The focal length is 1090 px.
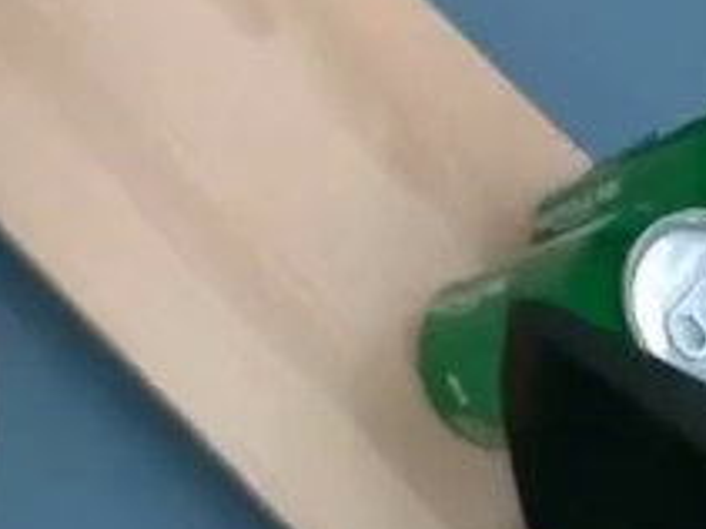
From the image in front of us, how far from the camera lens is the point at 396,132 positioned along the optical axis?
0.430 m

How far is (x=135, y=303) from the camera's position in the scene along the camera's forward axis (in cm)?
37.1

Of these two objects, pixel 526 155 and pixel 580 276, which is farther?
pixel 526 155

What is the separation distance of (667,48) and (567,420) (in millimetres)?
487

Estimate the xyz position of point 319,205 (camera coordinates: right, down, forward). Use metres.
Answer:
(-0.014, -0.022, 0.409)

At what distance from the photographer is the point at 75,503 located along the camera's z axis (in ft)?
1.276

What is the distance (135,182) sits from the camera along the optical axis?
0.384 metres

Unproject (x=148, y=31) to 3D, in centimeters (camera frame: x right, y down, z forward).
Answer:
(-7.8, -8.8, 40.2)

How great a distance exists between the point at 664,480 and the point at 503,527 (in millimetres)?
324

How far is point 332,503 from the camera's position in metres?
0.378

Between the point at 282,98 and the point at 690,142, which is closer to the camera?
the point at 690,142

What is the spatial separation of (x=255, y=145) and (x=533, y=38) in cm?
17.8

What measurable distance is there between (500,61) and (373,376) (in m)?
0.185

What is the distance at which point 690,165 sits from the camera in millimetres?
353

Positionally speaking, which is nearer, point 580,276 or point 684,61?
point 580,276

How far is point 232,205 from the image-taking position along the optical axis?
39.5 centimetres

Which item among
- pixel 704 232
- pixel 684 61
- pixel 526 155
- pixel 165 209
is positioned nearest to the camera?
pixel 704 232

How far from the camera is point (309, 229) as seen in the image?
404 mm

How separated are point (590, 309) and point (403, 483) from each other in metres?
0.107

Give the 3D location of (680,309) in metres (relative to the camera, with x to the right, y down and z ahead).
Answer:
(0.085, 0.011, 0.311)

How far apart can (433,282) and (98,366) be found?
0.129m

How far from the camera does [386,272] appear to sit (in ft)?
1.347

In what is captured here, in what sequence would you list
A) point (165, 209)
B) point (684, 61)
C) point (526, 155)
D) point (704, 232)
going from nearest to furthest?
point (704, 232), point (165, 209), point (526, 155), point (684, 61)
